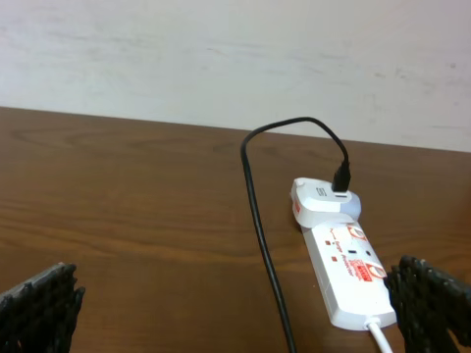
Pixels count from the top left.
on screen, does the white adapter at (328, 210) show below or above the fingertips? above
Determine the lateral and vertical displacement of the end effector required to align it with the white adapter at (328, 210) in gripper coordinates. right 10.9 cm, then down 10.7 cm
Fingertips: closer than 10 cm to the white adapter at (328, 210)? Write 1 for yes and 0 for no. 0
